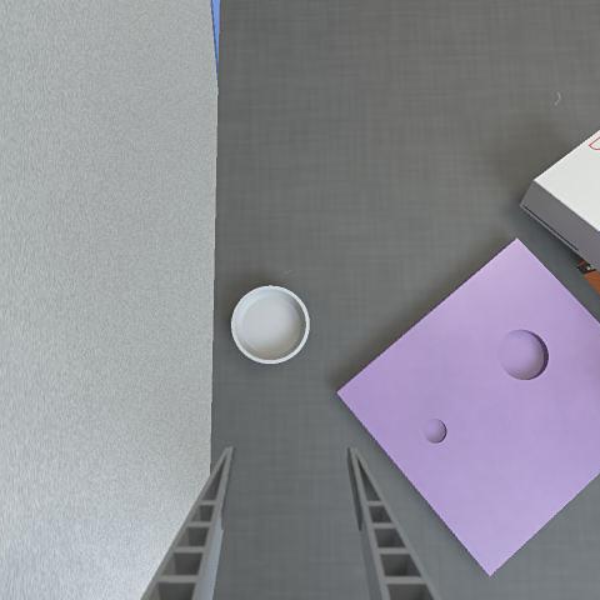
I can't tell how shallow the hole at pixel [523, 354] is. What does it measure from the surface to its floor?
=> About 6 mm
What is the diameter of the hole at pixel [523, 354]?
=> About 33 mm
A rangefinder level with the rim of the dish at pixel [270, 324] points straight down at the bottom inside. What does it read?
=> About 10 mm
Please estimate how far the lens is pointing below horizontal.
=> About 81 degrees
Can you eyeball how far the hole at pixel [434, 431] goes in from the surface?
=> About 3 mm
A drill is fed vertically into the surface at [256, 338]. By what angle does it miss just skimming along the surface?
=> About 90 degrees
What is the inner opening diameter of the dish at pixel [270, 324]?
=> About 47 mm
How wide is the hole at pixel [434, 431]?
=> About 15 mm
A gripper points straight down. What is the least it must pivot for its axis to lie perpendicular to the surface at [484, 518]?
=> About 0 degrees
